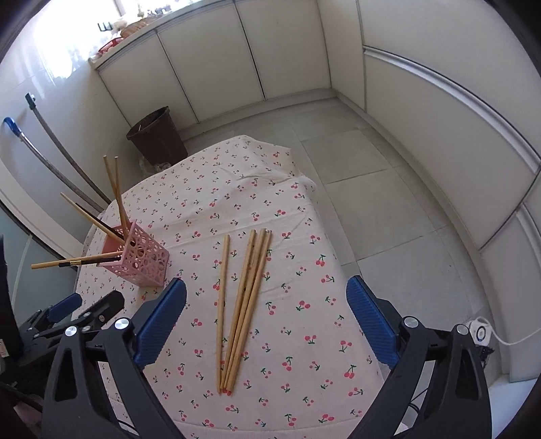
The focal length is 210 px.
Comparing pixel (297, 149) and pixel (289, 340), the more distant object is pixel (297, 149).
Judging by eye, pixel (220, 117) is 42.4 inches from the camera.
When pixel (123, 242) and pixel (326, 358) are compared by distance to the camera, the closer is pixel (326, 358).
The nearer to the camera, of pixel (257, 369) and pixel (290, 101), is pixel (257, 369).
